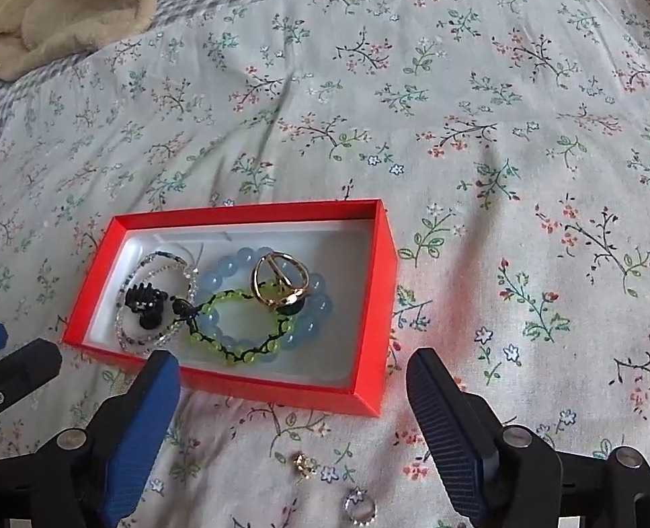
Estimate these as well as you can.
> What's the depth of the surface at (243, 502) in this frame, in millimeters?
roughly 188 mm
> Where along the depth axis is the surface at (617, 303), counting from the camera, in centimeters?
roughly 19.0 cm
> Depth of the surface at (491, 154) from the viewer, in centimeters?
roughly 25.6 cm
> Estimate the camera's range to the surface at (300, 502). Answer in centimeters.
roughly 18.4 cm
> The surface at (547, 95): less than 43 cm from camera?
yep
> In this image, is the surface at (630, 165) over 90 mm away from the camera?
yep
